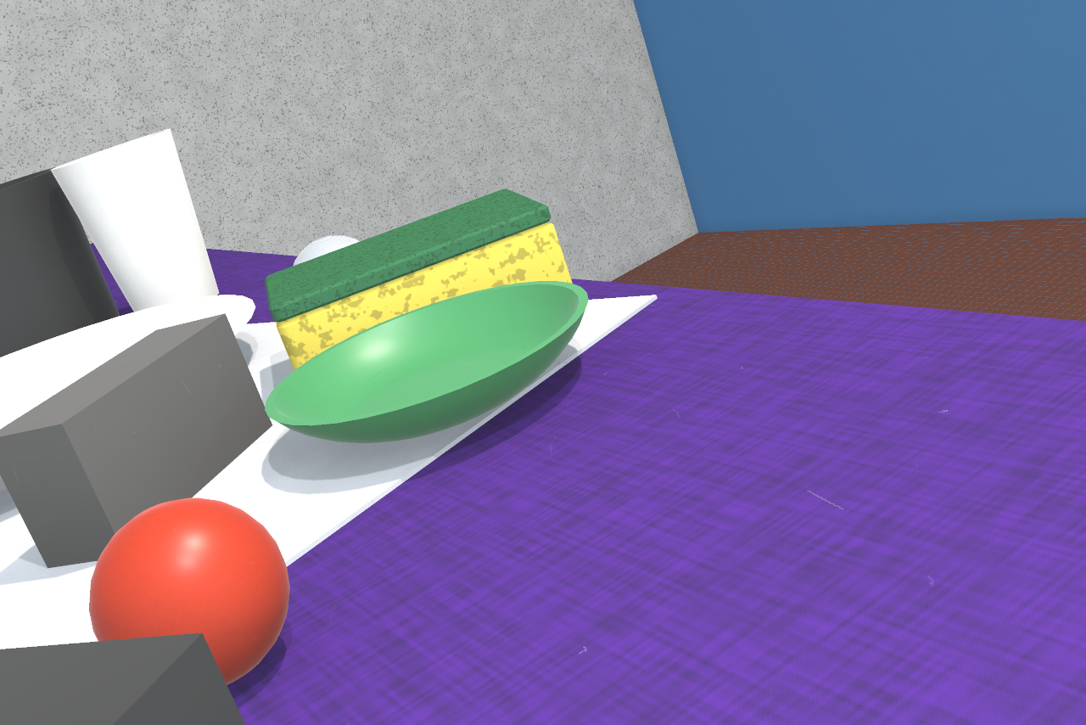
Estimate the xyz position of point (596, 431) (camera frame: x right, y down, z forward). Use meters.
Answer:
(0.014, 0.018, 0.310)

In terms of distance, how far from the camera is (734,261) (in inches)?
150.75

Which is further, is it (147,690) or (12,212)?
(12,212)

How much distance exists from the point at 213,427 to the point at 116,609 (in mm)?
153

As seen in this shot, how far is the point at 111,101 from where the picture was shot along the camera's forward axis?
3004 mm

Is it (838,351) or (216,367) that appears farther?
(216,367)

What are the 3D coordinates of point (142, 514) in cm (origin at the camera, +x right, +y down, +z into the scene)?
(-8.2, 3.1, 23.8)

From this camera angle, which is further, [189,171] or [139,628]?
[189,171]

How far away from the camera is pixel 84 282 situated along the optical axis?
0.675 metres

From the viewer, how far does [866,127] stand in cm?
357.6

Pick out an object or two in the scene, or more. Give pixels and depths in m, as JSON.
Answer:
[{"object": "ball", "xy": [193, 581], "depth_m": 0.225}, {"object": "cup", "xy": [142, 220], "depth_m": 0.645}]

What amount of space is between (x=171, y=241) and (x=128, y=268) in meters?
0.029

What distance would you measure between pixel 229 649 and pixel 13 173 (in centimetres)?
296.4

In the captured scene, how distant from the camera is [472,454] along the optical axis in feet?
1.058

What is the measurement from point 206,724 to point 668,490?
12.6 centimetres

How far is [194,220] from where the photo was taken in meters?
0.673

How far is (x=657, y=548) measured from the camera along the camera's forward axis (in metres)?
0.241

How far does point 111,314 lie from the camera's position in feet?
2.289
